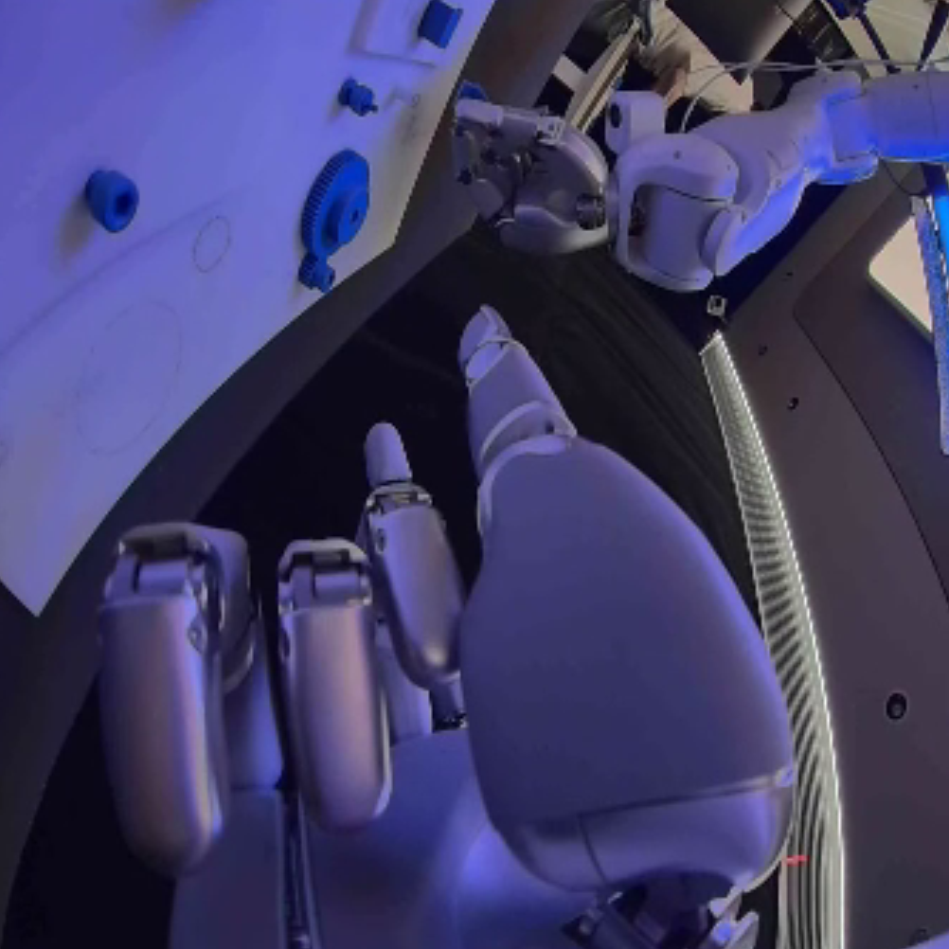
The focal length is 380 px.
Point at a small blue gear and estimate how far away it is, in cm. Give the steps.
Position in the image: (339, 203)
Edge pixels: (306, 282), (357, 155)
Size in the image = sqrt((357 - 306)^2 + (282 - 155)^2) = 137 px
True size: about 7.6 cm
Distance = focal length * true size / size in the image = 380 * 7.6 / 137 = 21.1 cm
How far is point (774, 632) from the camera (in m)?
1.338
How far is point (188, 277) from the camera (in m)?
0.132
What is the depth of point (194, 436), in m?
0.216
